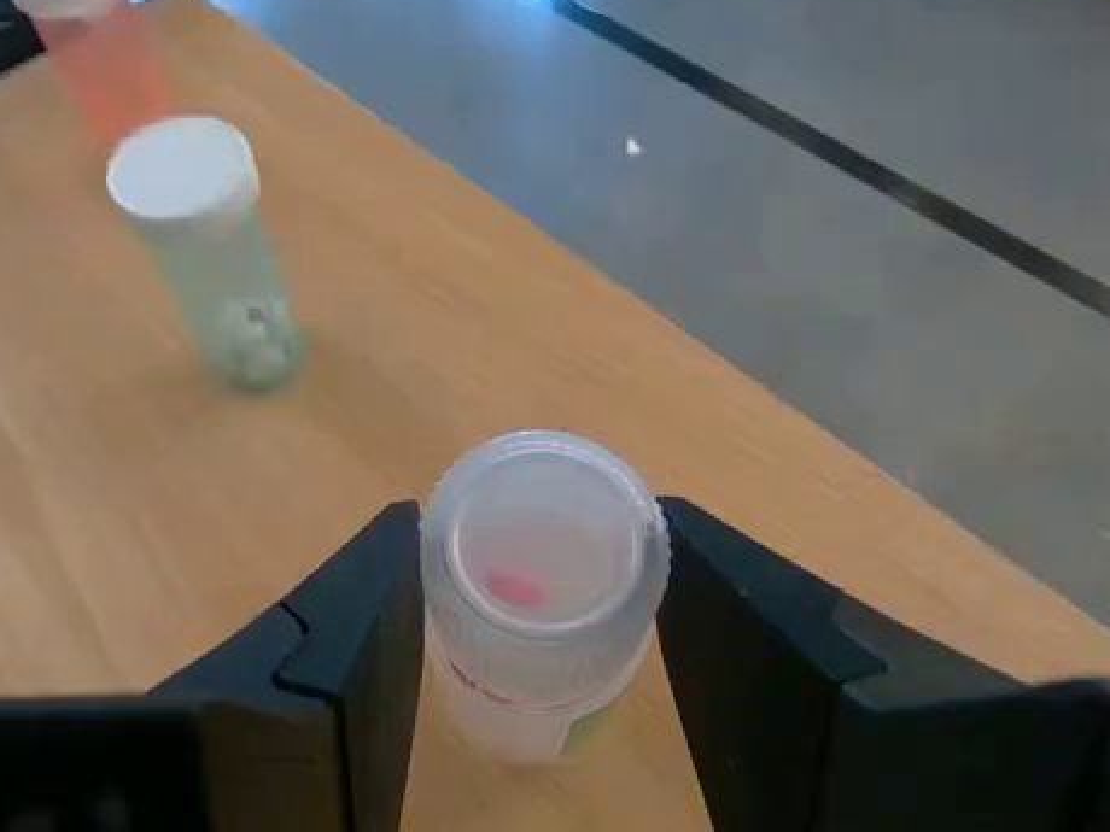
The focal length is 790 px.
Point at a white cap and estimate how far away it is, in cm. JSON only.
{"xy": [182, 177], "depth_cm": 13.7}
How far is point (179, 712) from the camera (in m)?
0.04
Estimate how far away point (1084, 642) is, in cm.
15.2
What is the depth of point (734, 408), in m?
0.18
